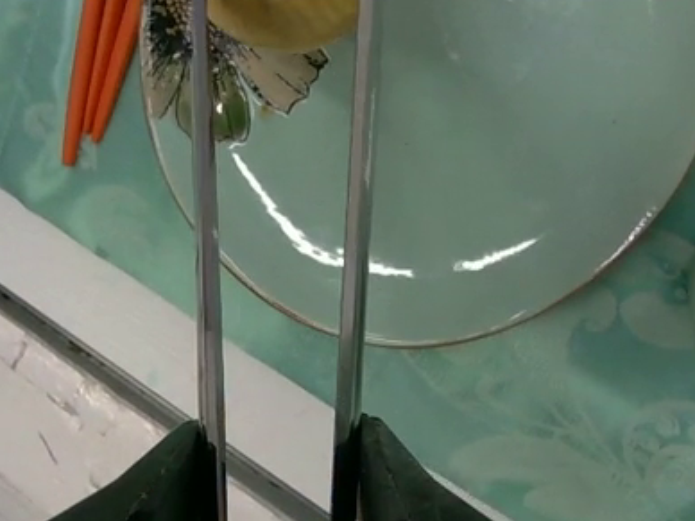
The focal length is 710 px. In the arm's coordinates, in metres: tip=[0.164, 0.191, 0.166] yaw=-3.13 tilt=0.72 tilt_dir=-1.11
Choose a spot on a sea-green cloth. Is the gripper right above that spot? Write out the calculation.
Sea-green cloth: pixel (581, 398)
Where the gripper would land: (413, 313)
Offset right in the image ≈ 0.061 m
Offset up in the image ≈ -0.032 m
Image right, in the arm's axes = (cos(yaw), sin(yaw)) = (cos(-3.13), sin(-3.13)) = (-1.000, -0.012)
Image up, in the arm's axes = (-sin(yaw), cos(yaw)) = (0.012, -1.000)
Move = offset right × image right + offset up × image up = 0.061 × (-1.000, -0.012) + (-0.032) × (0.012, -1.000) = (-0.061, 0.031) m
Goal = tip + move = (0.164, 0.191) + (-0.061, 0.031) = (0.103, 0.222) m
Distance to move = √((-0.061)² + 0.031²) = 0.068 m
Lined up (within 0.02 m)? 0.068 ≥ 0.02, so no
